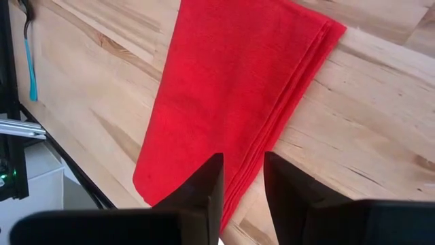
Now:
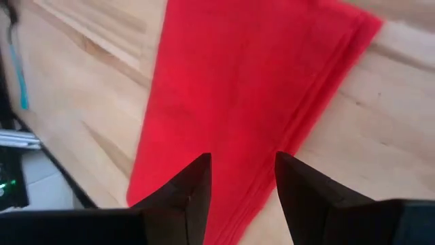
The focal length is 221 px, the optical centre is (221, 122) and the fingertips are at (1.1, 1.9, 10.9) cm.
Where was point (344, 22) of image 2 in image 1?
[317, 27]
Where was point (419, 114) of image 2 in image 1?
[373, 97]
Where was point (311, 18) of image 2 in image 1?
[293, 24]
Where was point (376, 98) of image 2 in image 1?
[342, 85]
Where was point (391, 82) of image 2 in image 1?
[353, 72]
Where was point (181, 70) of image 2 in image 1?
[191, 64]
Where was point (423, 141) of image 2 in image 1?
[376, 118]
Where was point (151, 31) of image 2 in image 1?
[164, 30]
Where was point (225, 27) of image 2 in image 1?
[229, 28]
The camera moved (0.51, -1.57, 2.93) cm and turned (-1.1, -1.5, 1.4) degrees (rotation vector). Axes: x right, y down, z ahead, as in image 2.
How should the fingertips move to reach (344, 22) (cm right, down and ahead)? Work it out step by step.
In image 1: (317, 27)
Lens distortion: small
Corrected for the turn = (317, 27) rotated by (1.1, 1.5, -1.4) degrees = (322, 18)
Parallax in x = 322 - 344 = -22 px
Pixels from centre = 322 - 221 = 101 px
Depth = (focal length * move right - pixels from centre * move ahead) / parallax = (221 * 0.51 - 101 * 2.93) / (-22) = (112.71 - 295.93) / (-22) = -183.22 / (-22) = 8.3 cm
Right of the camera = (x - centre x) * depth / focal length = (344 - 221) * 8.3 / 221 = 4.6 cm
Down from the camera = (y - centre y) * depth / focal length = (22 - 122) * 8.3 / 221 = -3.8 cm
From the fingertips = (right, down, depth) - fingertips = (4.6, -3.8, 8.3) - (1.1, 1.9, 10.9) = (3.5, -5.7, -2.6) cm
Between the fingers? no
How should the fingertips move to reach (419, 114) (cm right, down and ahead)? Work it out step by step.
In image 1: (373, 97)
Lens distortion: small
Corrected for the turn = (373, 97) rotated by (1.1, 1.5, -1.4) degrees = (381, 88)
Parallax in x = 381 - 419 = -38 px
Pixels from centre = 381 - 221 = 160 px
Depth = (focal length * move right - pixels from centre * move ahead) / parallax = (221 * 0.51 - 160 * 2.93) / (-38) = (112.71 - 468.8) / (-38) = -356.09 / (-38) = 9.4 cm
Right of the camera = (x - centre x) * depth / focal length = (419 - 221) * 9.4 / 221 = 8.4 cm
Down from the camera = (y - centre y) * depth / focal length = (114 - 122) * 9.4 / 221 = -0.3 cm
From the fingertips = (right, down, depth) - fingertips = (8.4, -0.3, 9.4) - (1.1, 1.9, 10.9) = (7.3, -2.2, -1.5) cm
Between the fingers? no
